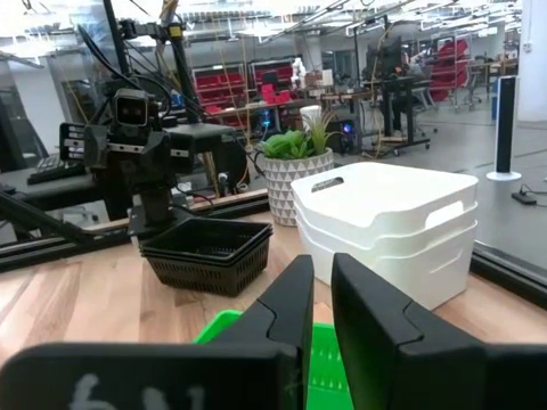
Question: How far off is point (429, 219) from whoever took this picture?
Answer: 37.5cm

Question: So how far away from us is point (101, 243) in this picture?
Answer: 74.5cm

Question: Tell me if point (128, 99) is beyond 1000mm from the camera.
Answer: Nope

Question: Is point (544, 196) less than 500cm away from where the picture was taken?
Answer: Yep

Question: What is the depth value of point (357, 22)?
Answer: 428.5cm

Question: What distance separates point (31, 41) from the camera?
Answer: 354.7cm

